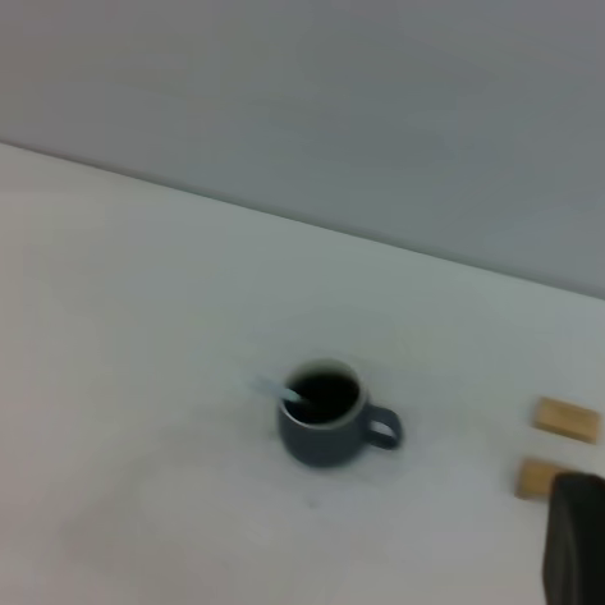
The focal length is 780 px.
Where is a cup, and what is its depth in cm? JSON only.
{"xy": [326, 429], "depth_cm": 68.8}
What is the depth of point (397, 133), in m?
0.795
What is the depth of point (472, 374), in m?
0.806
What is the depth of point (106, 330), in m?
0.858
